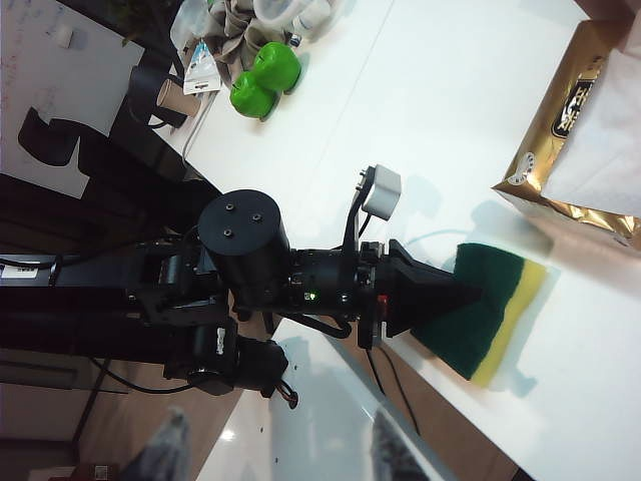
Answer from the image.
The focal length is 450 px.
What is the direct line distance between the sponge at x=497, y=316 and the surface at x=279, y=466 in centimetres? Reply in plain English.
roughly 32.7 centimetres
What distance separates the surface at x=63, y=242 from the camera in centimetres? Reply in plain English.
381.3 centimetres or so.
The sponge at x=497, y=316 or the surface at x=131, y=325: which one is nearer the camera? Reply in plain English.
The sponge at x=497, y=316.
Check whether the distance from the camera to the surface at x=41, y=201 is below 200 centimetres. Reply YES or NO.
NO.
Which object has the greater depth, the surface at x=130, y=33 or the surface at x=279, y=466? Reply in plain English.
The surface at x=130, y=33 is the farther one.
From where the camera is, is the surface at x=619, y=338 the more distant one compared to the surface at x=65, y=343? Reply YES or NO.
NO.
